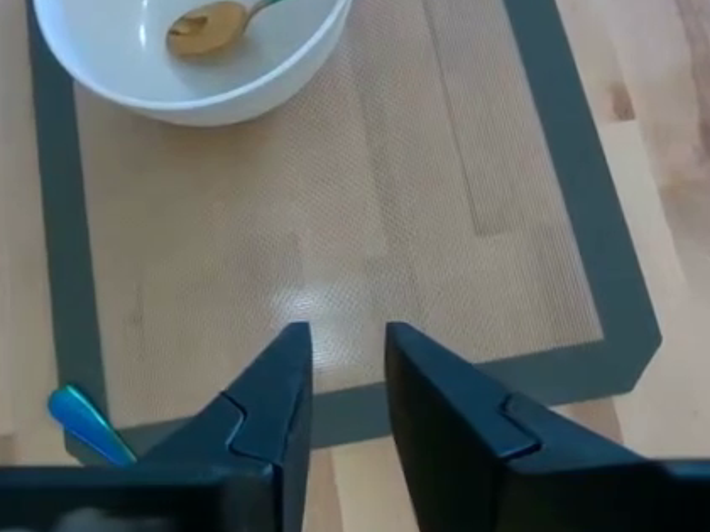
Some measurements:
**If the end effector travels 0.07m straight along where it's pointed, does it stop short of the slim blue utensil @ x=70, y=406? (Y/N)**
Y.

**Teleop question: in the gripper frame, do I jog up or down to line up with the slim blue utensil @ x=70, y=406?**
Down.

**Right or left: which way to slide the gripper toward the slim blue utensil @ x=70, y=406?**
Left.

